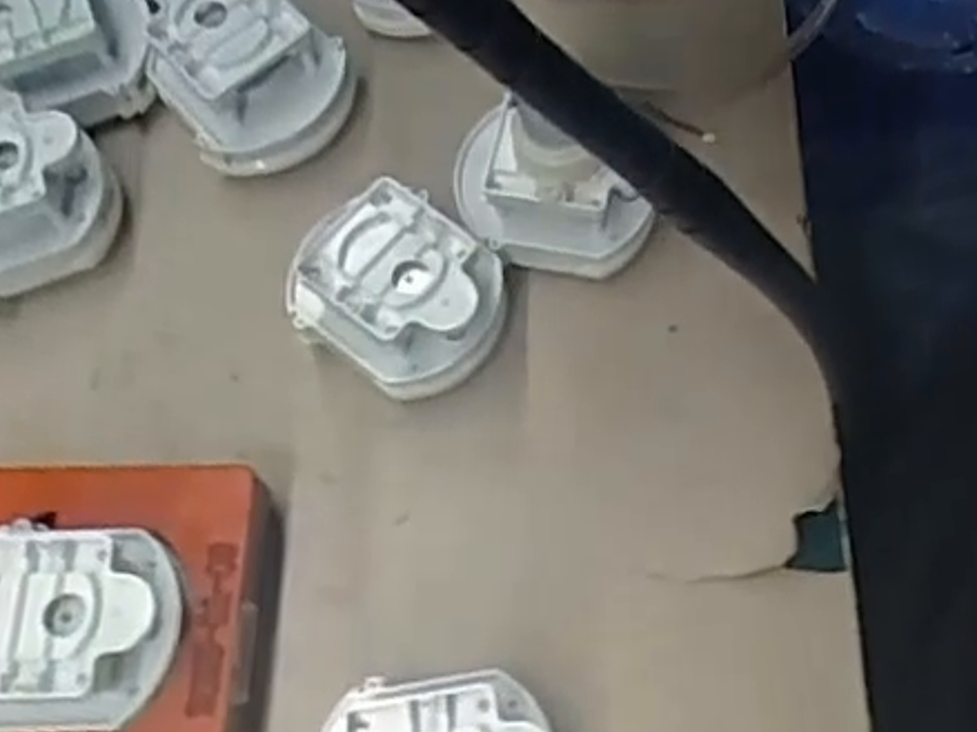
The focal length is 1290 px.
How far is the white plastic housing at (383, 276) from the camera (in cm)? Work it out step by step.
Opposite edges: (314, 226), (483, 364)
Physical span ≈ 7.4 cm
Apparent span = sqrt((483 - 314)^2 + (364 - 226)^2) = 218 px
Distance from the camera = focal length * physical span / apparent span = 1290 * 7.4 / 218 = 43.8 cm
